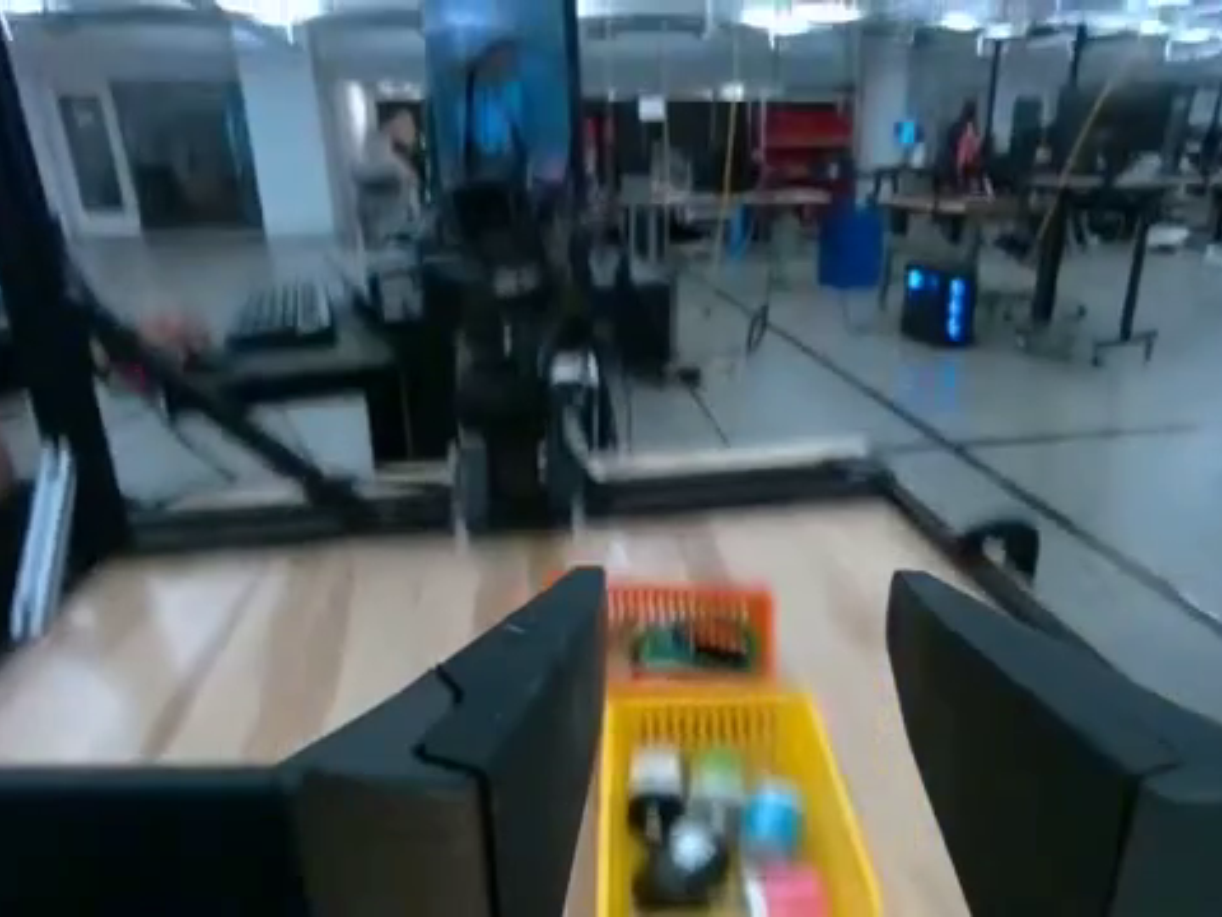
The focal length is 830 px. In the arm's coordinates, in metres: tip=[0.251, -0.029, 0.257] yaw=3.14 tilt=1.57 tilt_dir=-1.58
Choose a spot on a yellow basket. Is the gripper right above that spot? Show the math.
Yellow basket: at (762, 722)
Spot straight below the gripper: below the image
Offset right in the image ≈ 0.042 m
Offset up in the image ≈ 0.280 m
Image right, in the arm's axes = (cos(yaw), sin(yaw)) = (cos(3.14), sin(3.14)) = (-1.000, 0.002)
Image up, in the arm's axes = (-sin(yaw), cos(yaw)) = (-0.002, -1.000)
Move = offset right × image right + offset up × image up = 0.042 × (-1.000, 0.002) + 0.280 × (-0.002, -1.000) = (-0.043, -0.280) m
Target = tip + move = (0.251, -0.029) + (-0.043, -0.280) = (0.208, -0.309) m
Distance to move = √((-0.043)² + (-0.280)²) = 0.283 m
Lined up (within 0.02 m)? 0.283 ≥ 0.02, so no
